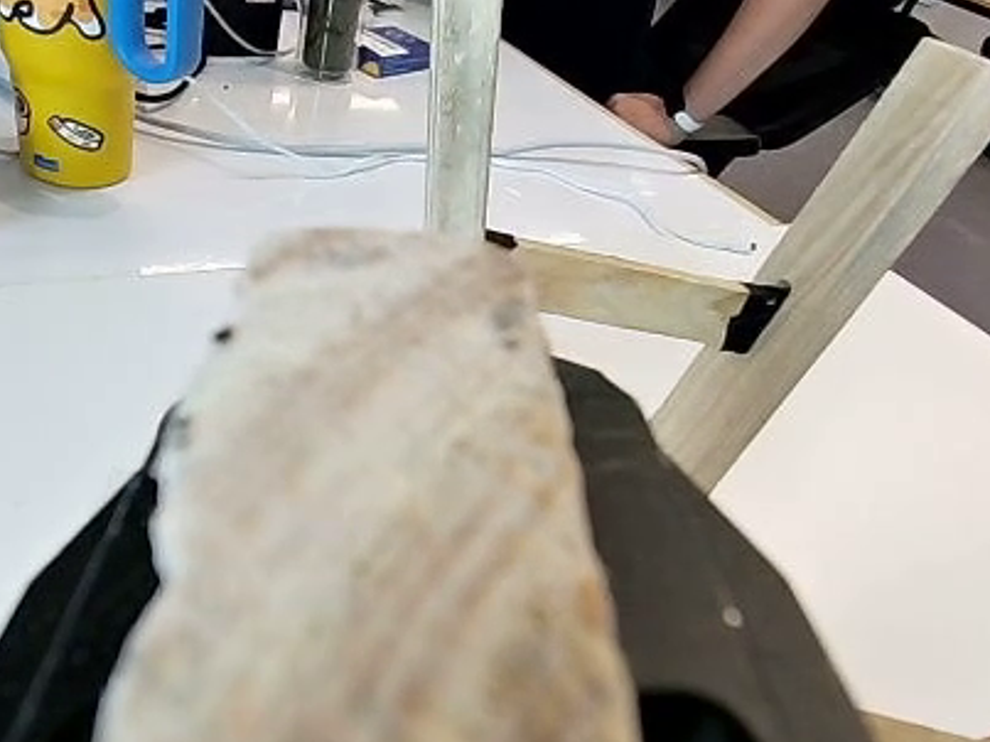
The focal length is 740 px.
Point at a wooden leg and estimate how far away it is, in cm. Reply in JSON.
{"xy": [949, 99], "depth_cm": 18.0}
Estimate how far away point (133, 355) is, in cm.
37.1
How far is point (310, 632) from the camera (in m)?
0.057
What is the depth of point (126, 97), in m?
0.463
